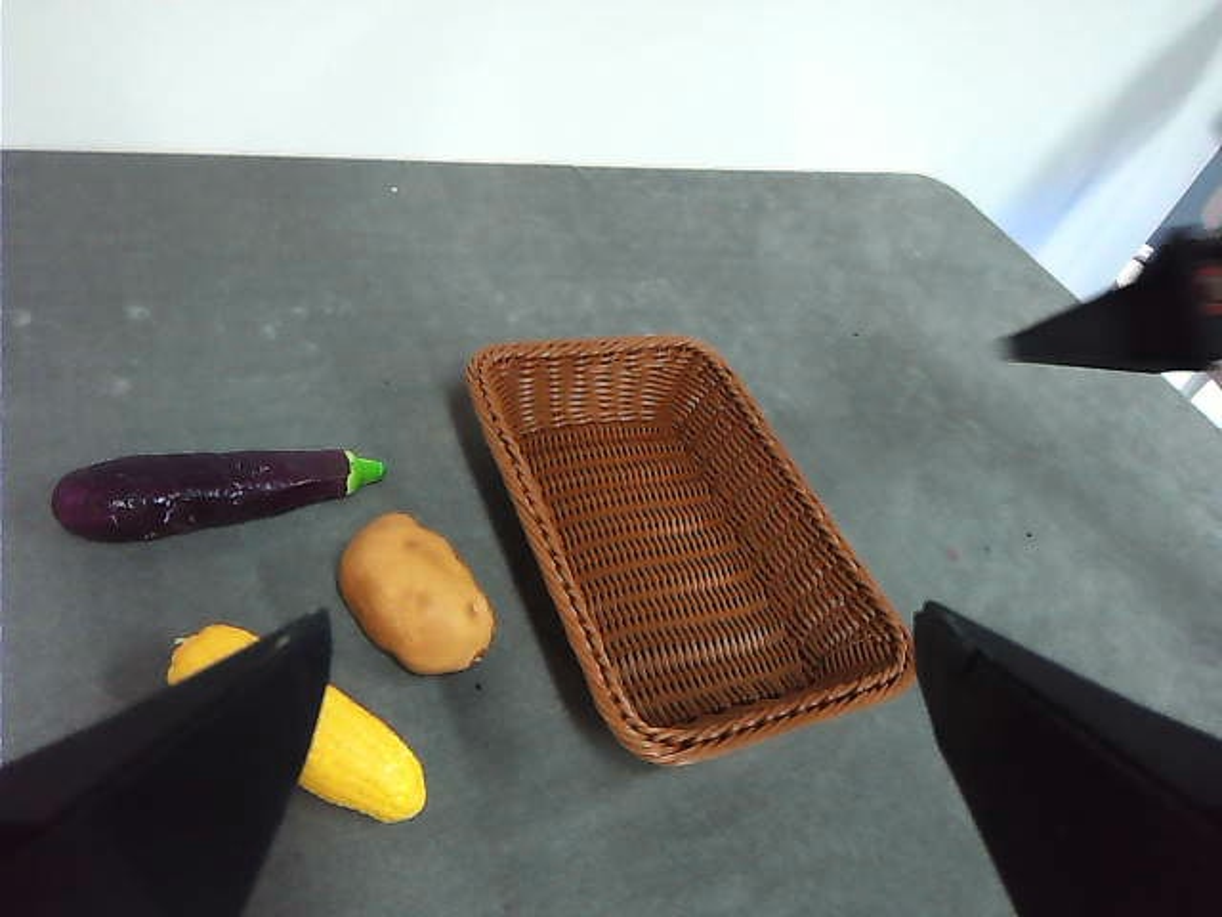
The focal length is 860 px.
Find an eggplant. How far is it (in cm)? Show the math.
Position in the image: (134, 497)
Opposite edges: (215, 452), (219, 523)
Span in pixels = sqrt((219 - 215)^2 + (523 - 452)^2) = 71 px
Real span ≈ 4.0 cm
Depth = focal length * real span / span in pixels = 860 * 4.0 / 71 = 48.5 cm
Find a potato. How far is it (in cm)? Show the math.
Position in the image: (413, 597)
Opposite edges: (363, 530), (466, 665)
Span in pixels = sqrt((466 - 363)^2 + (665 - 530)^2) = 170 px
Real span ≈ 9.0 cm
Depth = focal length * real span / span in pixels = 860 * 9.0 / 170 = 45.5 cm
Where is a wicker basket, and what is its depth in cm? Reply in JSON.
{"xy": [728, 625], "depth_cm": 53.9}
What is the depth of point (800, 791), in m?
0.483
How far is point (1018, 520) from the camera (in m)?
0.703
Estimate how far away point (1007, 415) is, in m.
0.806
